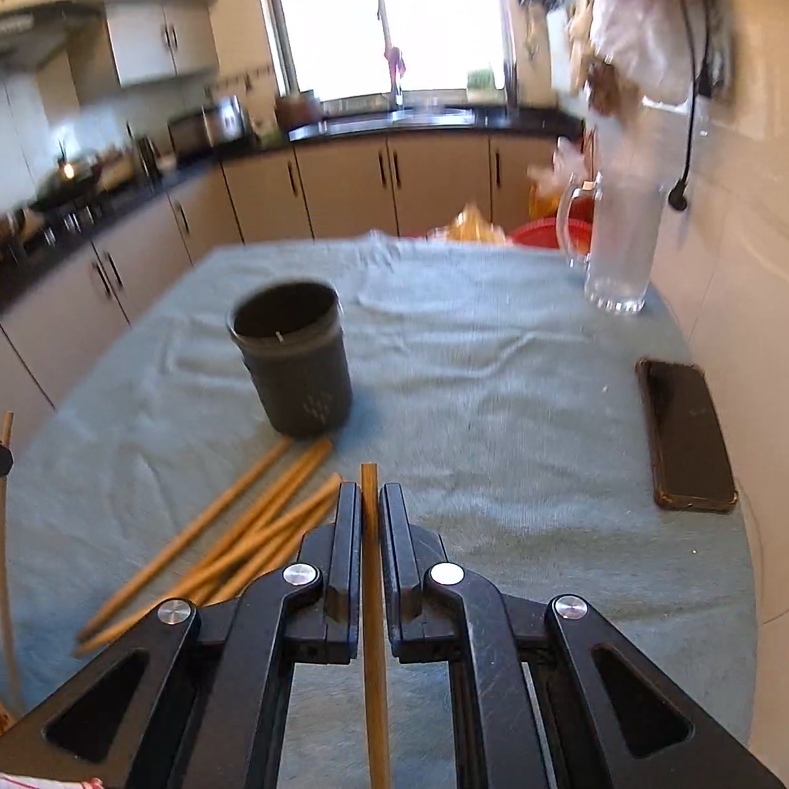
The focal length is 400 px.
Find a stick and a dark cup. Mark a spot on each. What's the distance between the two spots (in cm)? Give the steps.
Stick: pixel (230, 494), depth ≈ 28.3 cm
Dark cup: pixel (298, 353), depth ≈ 26.6 cm
Gap across the image ≈ 11.7 cm
Depth gap = 28.3 − 26.6 = 1.7 cm
Distance = √(gap across the image² + depth gap²) = √(11.7² + 1.7²) = 11.8 cm
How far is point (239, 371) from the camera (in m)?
0.395
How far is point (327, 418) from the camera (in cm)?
31.5
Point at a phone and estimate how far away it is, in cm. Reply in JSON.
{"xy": [688, 447], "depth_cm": 24.2}
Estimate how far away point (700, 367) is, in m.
0.293
